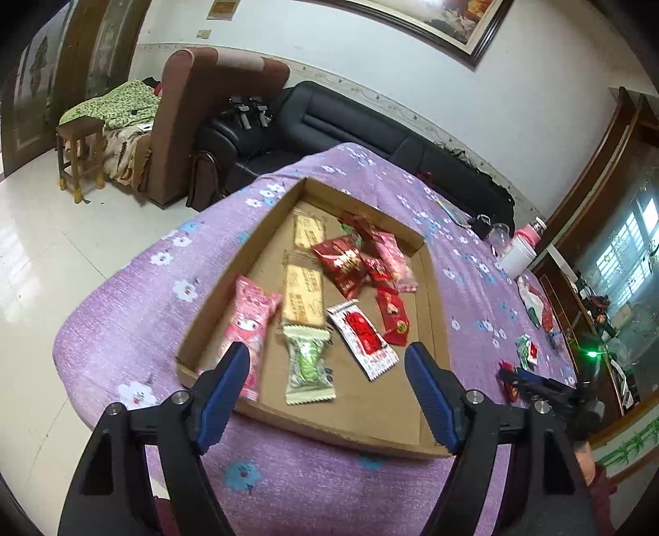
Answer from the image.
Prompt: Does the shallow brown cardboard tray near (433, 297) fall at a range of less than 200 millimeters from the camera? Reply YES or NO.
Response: NO

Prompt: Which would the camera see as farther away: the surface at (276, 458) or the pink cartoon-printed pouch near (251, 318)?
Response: It's the pink cartoon-printed pouch near (251, 318).

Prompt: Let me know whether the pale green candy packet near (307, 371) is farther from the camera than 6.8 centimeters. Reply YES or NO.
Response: YES

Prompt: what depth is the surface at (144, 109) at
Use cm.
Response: It's roughly 114.9 centimeters from the lens.

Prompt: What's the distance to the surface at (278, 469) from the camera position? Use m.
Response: 0.124 meters or so.

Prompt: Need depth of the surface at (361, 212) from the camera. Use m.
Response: I'd estimate 0.360 meters.

